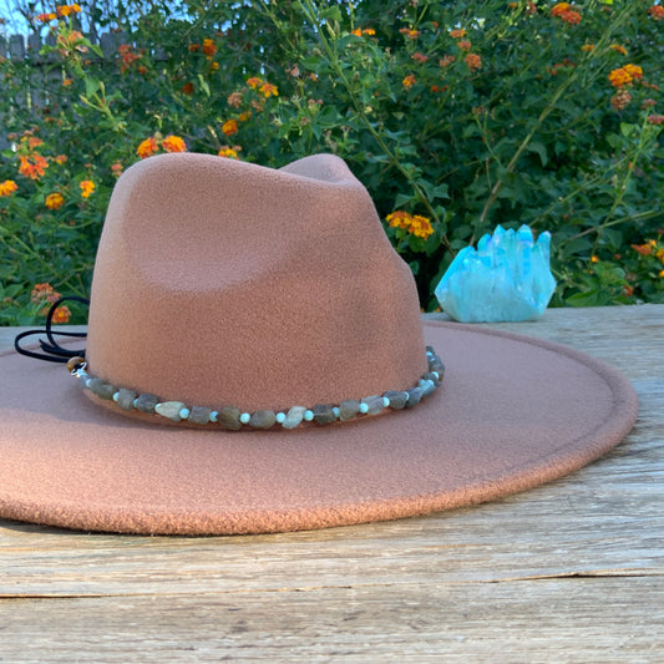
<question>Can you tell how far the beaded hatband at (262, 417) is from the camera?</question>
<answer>0.600 meters</answer>
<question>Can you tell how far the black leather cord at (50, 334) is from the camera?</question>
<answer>0.747 meters</answer>
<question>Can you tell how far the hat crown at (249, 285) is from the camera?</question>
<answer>0.605 meters</answer>
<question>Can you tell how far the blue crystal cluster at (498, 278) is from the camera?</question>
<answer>0.930 meters</answer>
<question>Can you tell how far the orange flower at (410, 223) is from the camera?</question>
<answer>1.059 meters</answer>
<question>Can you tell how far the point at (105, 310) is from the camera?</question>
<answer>0.633 meters</answer>
